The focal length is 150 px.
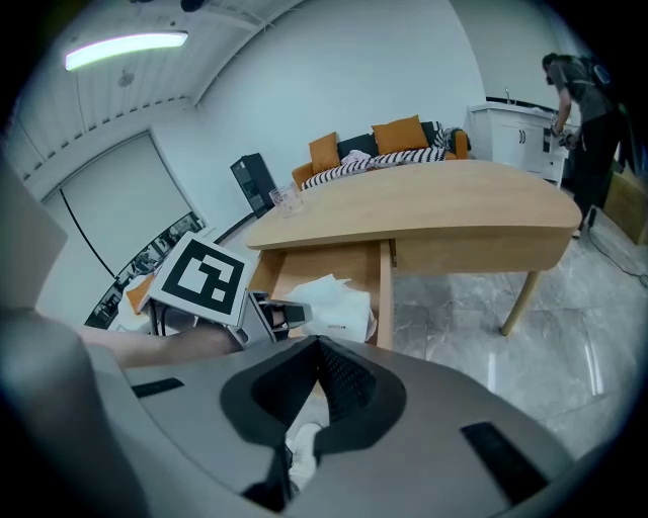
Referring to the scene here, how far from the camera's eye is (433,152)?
3.060 feet

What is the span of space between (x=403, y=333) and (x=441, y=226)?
45.1 centimetres

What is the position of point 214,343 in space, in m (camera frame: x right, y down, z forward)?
(-0.075, 0.059, 0.089)

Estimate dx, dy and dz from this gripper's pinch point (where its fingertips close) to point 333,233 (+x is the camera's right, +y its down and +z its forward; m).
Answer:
(0.033, -0.104, 0.166)

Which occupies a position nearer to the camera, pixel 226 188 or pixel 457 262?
pixel 457 262

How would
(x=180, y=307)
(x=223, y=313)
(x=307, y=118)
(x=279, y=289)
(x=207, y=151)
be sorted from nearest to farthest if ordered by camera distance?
(x=180, y=307) < (x=223, y=313) < (x=279, y=289) < (x=307, y=118) < (x=207, y=151)

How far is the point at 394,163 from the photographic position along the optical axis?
1.085 m

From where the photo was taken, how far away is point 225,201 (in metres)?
2.590

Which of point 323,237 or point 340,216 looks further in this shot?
point 340,216

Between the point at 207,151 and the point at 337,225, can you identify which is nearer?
the point at 337,225

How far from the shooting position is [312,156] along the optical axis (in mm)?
1706

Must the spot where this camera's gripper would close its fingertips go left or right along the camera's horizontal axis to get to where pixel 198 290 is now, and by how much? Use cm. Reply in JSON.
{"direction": "left", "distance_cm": 7.8}

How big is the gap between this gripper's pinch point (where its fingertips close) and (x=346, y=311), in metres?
0.131

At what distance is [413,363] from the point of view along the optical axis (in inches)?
3.08

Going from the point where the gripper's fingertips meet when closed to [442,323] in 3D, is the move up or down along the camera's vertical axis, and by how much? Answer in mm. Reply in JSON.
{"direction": "down", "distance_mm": 171}

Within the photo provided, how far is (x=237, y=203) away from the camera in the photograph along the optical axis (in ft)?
9.209

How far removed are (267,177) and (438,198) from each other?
2.694m

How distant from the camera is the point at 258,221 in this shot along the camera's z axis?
22.39 inches

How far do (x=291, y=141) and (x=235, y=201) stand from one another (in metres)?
1.671

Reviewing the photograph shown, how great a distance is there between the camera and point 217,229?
8.340 ft

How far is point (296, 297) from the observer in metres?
0.249

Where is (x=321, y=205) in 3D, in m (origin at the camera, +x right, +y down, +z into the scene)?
(0.006, -0.159, 0.421)

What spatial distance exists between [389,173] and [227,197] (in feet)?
10.192

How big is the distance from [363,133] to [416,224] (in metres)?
1.997

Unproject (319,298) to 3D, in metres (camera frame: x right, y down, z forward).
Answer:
(0.000, 0.061, 0.244)

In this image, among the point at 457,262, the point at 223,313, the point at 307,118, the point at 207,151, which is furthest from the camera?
the point at 207,151

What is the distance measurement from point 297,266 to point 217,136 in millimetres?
3389
